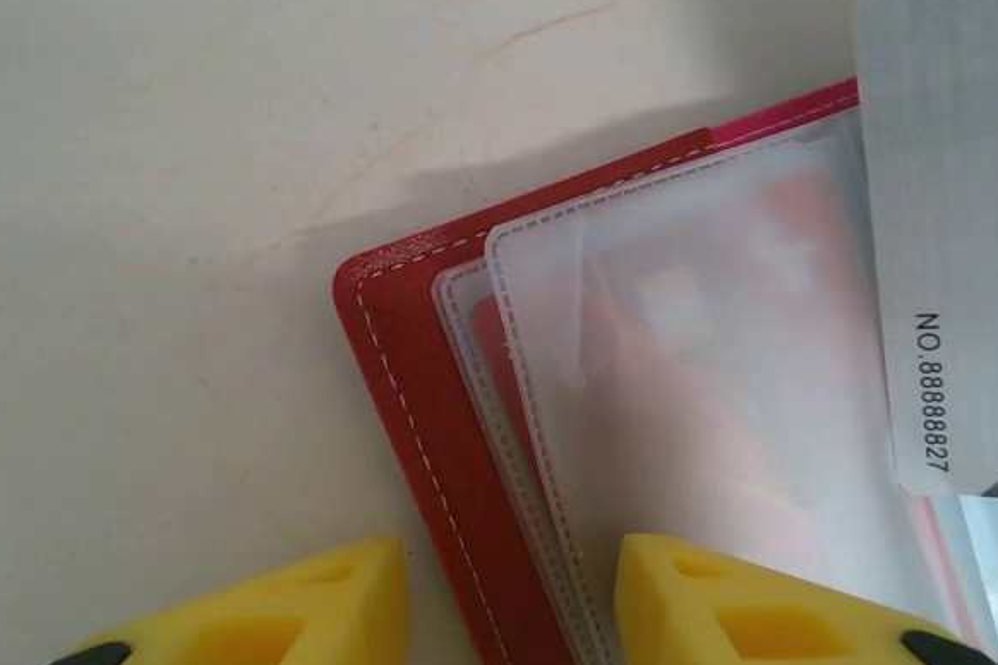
Question: If the robot shifts sideways to the camera's left, does it go toward or away from the grey credit card at pixel column 966, row 165?
Answer: Away from.

Question: If the left half of the photo were blacked out, could you still see the grey credit card at pixel column 966, row 165?
Answer: Yes.

